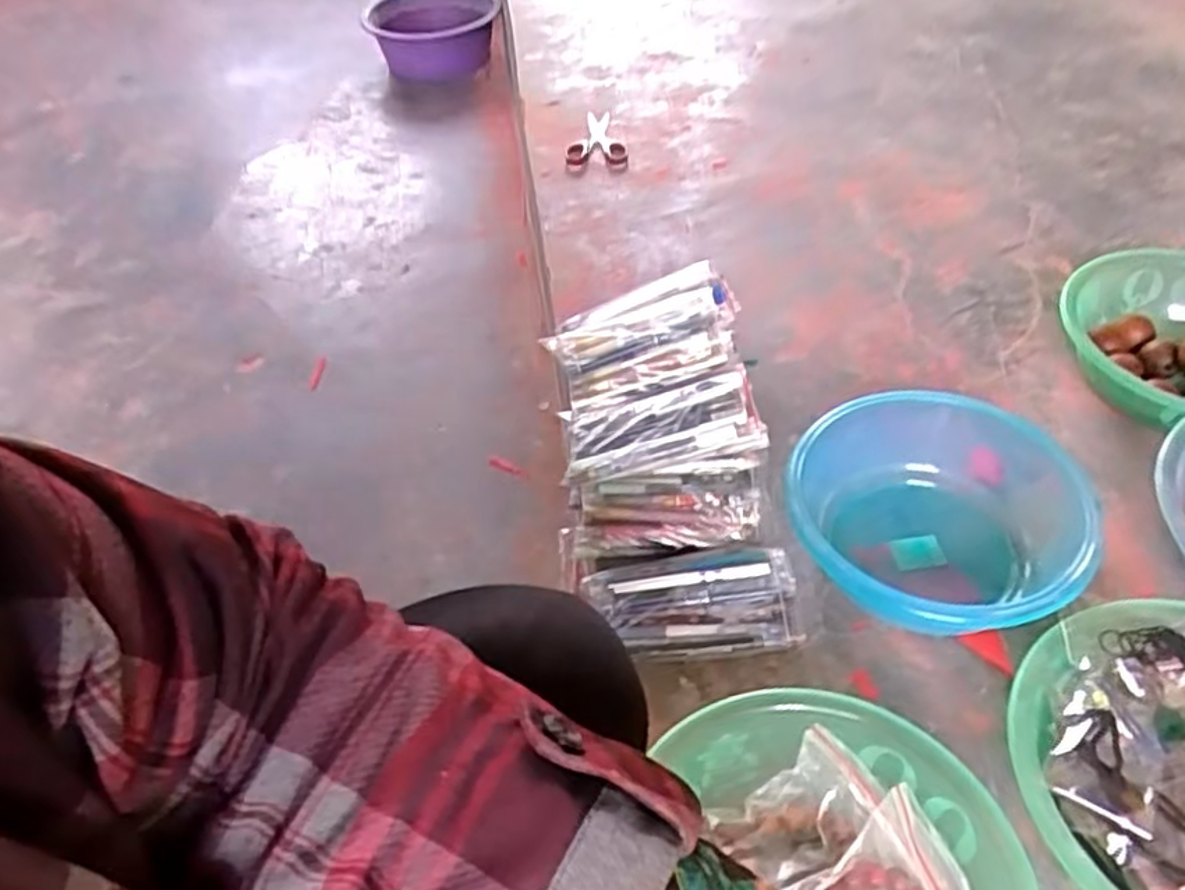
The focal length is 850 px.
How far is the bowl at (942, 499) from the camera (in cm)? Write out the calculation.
Endpoints: (786, 509), (1100, 509)
Physical size ≈ 24.9 cm
Apparent size = 1100 - 786 = 314 px
Depth = focal length × physical size / apparent size = 850 × 24.9 / 314 = 67.4 cm
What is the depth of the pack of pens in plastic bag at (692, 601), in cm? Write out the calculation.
Endpoints: (589, 603), (796, 577)
Physical size ≈ 16.1 cm
Apparent size = √((796 - 589)² + (603 - 577)²) = 209 px
Depth = focal length × physical size / apparent size = 850 × 16.1 / 209 = 65.5 cm
